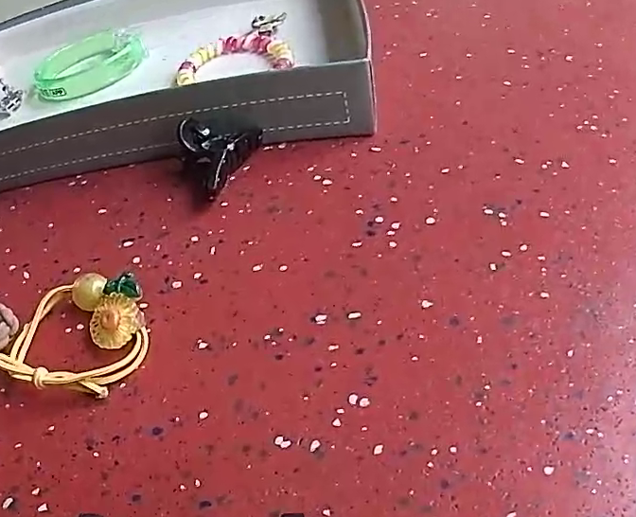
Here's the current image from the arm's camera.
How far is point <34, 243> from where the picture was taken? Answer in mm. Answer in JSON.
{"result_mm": 229}
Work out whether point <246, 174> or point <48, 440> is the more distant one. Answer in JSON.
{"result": "point <246, 174>"}
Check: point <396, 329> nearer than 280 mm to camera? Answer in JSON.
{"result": true}
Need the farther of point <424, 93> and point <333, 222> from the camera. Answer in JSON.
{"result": "point <424, 93>"}
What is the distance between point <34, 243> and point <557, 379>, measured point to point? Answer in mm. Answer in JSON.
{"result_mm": 208}
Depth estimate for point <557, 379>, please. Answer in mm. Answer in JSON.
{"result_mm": 156}
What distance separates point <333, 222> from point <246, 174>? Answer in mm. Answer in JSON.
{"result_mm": 49}
